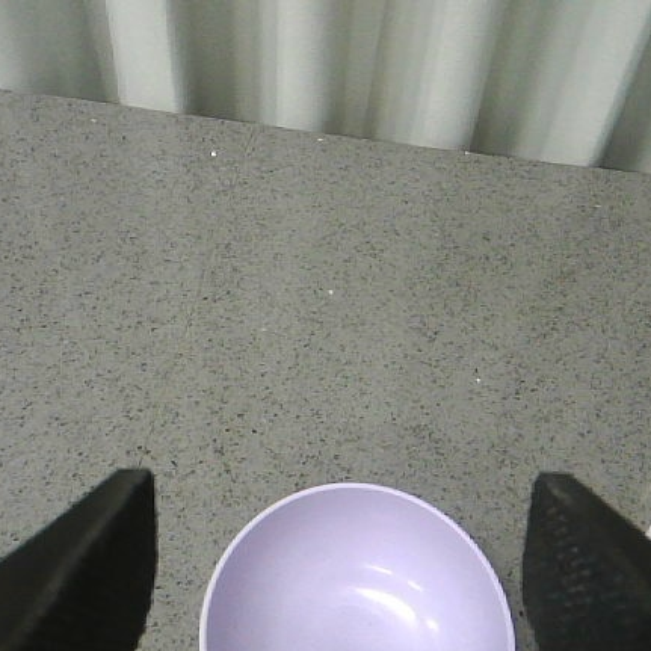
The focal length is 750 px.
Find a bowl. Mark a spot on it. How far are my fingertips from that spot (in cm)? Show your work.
Where the fingertips would meet: pixel (348, 526), depth ≈ 12.0 cm
Bowl: pixel (355, 610), depth ≈ 36.5 cm
Ahead = object depth − fingertip depth = 36.5 − 12.0 = 24.5 cm
Right of the fingertips ≈ 0.4 cm
Down from the fingertips ≈ 10.2 cm
Straight-line distance = √(ahead² + right² + down²) = √(24.5² + 0.4² + 10.2²) = 26.5 cm
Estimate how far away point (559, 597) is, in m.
0.105
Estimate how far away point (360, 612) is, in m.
0.364
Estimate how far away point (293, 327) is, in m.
0.506
